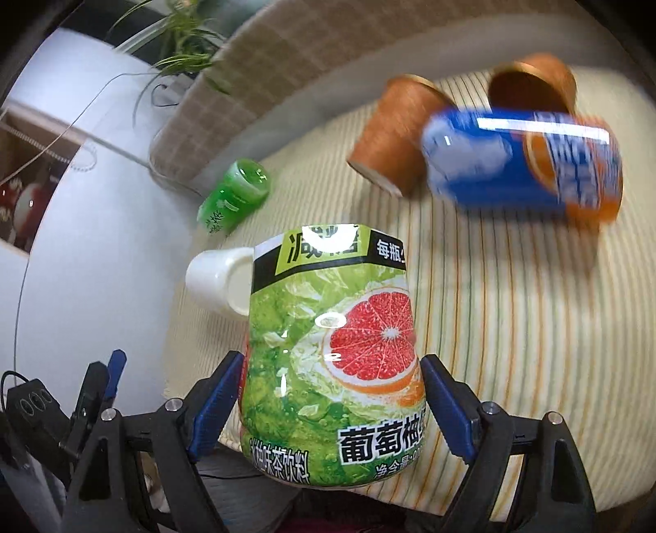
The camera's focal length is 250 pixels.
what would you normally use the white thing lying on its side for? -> it looks like a cup or mug, so it's normally used for drinking.
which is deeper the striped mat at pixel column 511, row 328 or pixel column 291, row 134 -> pixel column 291, row 134
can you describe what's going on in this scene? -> a black gripper with blue pads is reaching around a green package with a grapefruit picture on it, over a striped cloth. a white cup, a small green container, a blue and orange package and two brownish-orange cups are lying around it. off to the left there's a white surface with some cables and a green plant.
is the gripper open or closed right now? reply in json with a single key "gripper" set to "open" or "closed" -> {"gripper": "open"}
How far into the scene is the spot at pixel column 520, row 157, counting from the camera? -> 88 mm
